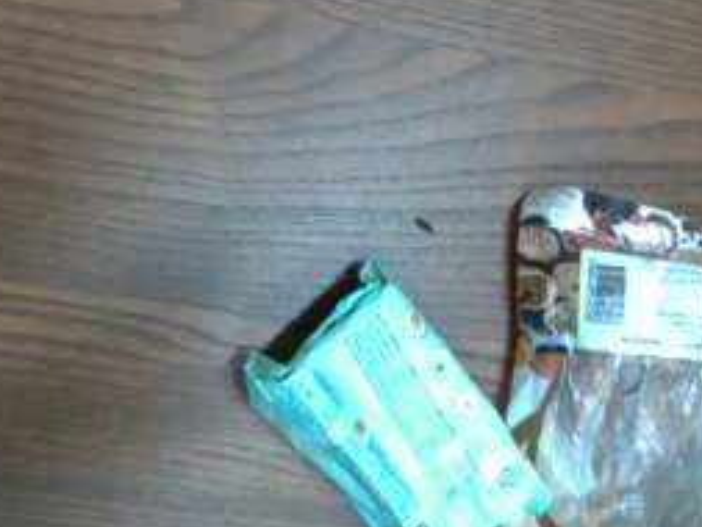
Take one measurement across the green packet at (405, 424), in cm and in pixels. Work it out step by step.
Actual size: about 6.4 cm
Opposite edges: (334, 478), (467, 378)
Apparent size = sqrt((467 - 334)^2 + (478 - 378)^2) = 166 px
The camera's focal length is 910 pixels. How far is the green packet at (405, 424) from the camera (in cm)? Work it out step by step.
Distance = focal length * actual size / apparent size = 910 * 6.4 / 166 = 35.1 cm
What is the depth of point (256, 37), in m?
0.361
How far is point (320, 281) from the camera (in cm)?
36.4
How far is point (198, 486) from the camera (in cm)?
35.4
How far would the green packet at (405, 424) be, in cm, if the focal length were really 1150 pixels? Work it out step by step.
Distance = focal length * actual size / apparent size = 1150 * 6.4 / 166 = 44.3 cm
